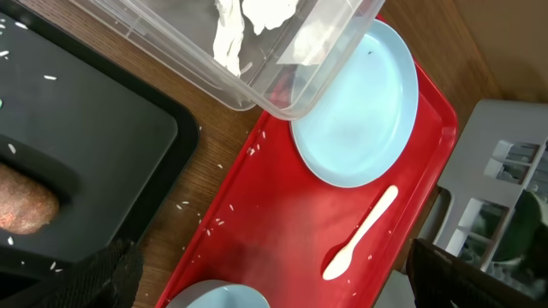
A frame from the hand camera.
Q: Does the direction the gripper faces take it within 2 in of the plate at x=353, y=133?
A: No.
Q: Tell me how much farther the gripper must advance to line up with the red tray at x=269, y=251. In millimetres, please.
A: 162 mm.
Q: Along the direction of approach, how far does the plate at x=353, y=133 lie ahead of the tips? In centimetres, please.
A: 23.8 cm.
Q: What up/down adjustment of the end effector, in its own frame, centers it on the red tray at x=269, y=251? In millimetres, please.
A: Down by 163 mm.
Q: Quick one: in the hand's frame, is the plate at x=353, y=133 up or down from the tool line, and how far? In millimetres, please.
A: Down by 50 mm.
